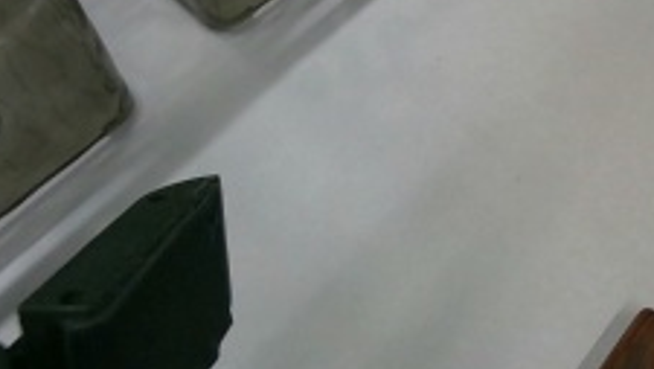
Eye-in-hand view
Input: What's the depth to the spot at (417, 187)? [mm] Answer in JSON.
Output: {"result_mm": 191}
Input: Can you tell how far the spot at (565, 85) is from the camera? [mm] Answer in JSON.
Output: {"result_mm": 202}
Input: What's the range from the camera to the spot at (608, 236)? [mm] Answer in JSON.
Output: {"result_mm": 181}
